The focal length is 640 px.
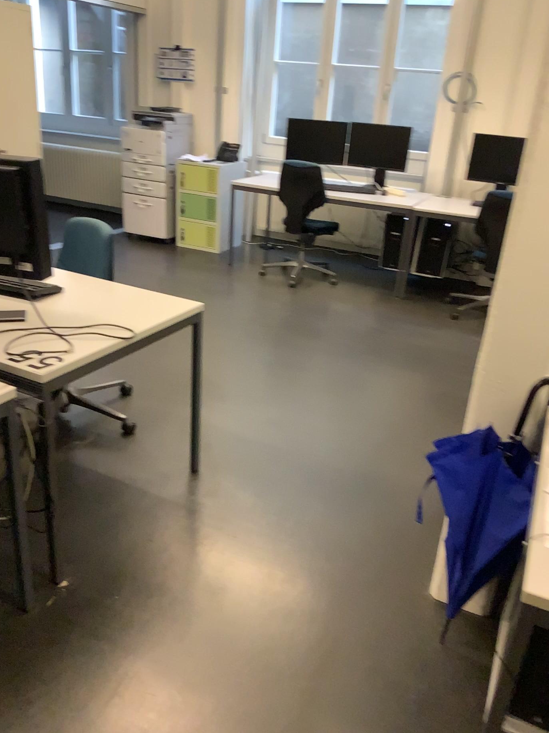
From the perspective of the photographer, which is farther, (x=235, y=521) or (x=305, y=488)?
(x=305, y=488)

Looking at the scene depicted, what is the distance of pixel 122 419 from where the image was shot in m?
2.90

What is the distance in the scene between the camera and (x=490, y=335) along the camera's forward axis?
1721 mm

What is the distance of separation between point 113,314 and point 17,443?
0.64 meters

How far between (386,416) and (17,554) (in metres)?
1.90

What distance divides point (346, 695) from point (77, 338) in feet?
4.21

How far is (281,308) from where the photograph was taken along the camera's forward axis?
15.4 feet

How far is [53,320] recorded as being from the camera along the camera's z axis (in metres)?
2.10

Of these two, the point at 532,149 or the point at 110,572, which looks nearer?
the point at 532,149

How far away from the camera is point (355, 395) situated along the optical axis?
134 inches

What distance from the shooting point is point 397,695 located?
1727 millimetres

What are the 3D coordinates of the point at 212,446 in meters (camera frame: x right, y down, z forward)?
(-0.28, 0.36, 2.86)

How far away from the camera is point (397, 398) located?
3394mm

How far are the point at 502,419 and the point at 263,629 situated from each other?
93cm

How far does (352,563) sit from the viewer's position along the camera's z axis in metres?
2.20

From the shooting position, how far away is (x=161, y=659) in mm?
1783

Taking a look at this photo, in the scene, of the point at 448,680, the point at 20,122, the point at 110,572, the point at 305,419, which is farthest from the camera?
the point at 20,122

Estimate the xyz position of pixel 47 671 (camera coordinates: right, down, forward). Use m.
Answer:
(-0.61, 0.82, 1.72)

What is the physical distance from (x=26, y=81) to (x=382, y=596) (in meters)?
4.06

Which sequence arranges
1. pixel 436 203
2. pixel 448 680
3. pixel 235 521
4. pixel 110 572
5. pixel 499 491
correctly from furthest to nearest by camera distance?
pixel 436 203 > pixel 235 521 > pixel 110 572 > pixel 448 680 > pixel 499 491

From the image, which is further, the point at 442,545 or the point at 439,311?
the point at 439,311

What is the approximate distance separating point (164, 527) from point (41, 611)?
1.70ft

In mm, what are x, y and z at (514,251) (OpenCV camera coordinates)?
(604, -288, 1600)
